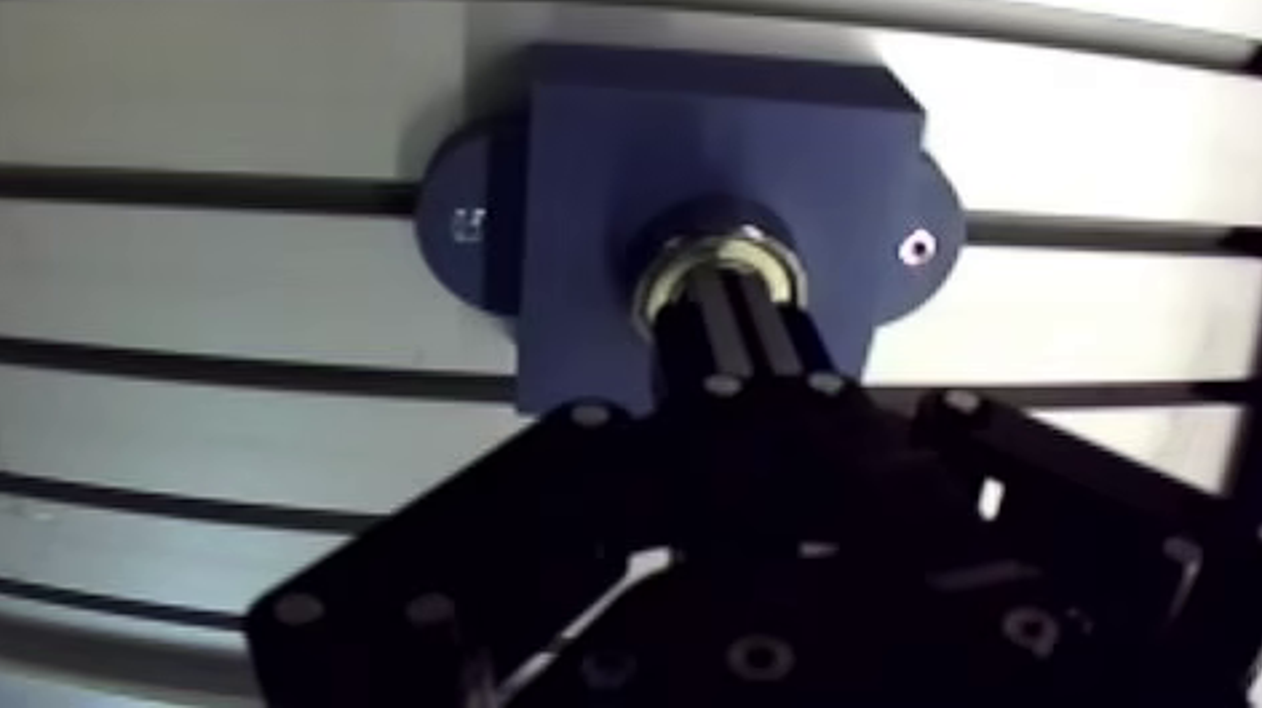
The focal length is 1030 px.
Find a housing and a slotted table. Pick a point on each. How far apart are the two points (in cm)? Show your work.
Housing: pixel (594, 185), depth ≈ 19.0 cm
Slotted table: pixel (89, 54), depth ≈ 20.2 cm
Difference across the image ≈ 11.0 cm
Depth difference = 20.2 − 19.0 = 1.2 cm
Distance = √(difference across the image² + depth difference²) = √(11.0² + 1.2²) = 11.1 cm
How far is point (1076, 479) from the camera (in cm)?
11.2
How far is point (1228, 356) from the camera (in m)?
0.24
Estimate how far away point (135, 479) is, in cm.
26.0
